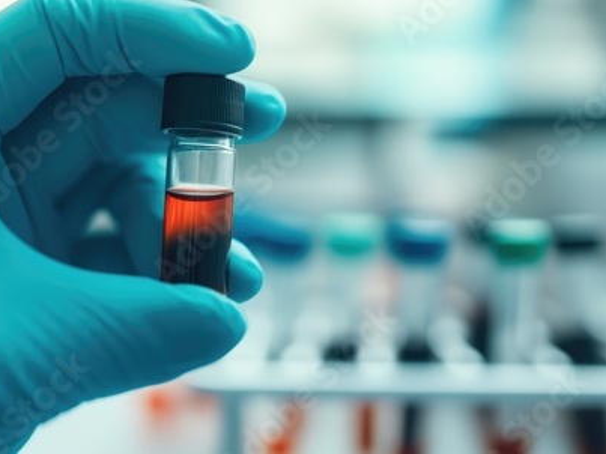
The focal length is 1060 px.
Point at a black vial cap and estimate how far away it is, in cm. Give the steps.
Location: (203, 104)
Opposite edges: (164, 98), (242, 108)
Apparent size = sqrt((242 - 164)^2 + (108 - 98)^2) = 79 px
Physical size ≈ 1.7 cm
Distance from the camera = focal length * physical size / apparent size = 1060 * 1.7 / 79 = 22.8 cm
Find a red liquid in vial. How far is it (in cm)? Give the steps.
Location: (197, 236)
Opposite edges: (196, 283), (199, 187)
Apparent size = sqrt((199 - 196)^2 + (283 - 187)^2) = 96 px
Physical size ≈ 2.2 cm
Distance from the camera = focal length * physical size / apparent size = 1060 * 2.2 / 96 = 24.3 cm
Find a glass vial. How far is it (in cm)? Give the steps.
Location: (200, 176)
Opposite edges: (196, 283), (203, 74)
Apparent size = sqrt((203 - 196)^2 + (283 - 74)^2) = 209 px
Physical size ≈ 4.8 cm
Distance from the camera = focal length * physical size / apparent size = 1060 * 4.8 / 209 = 24.3 cm
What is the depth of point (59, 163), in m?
0.28
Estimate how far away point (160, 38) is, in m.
0.25
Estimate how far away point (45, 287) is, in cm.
24.9
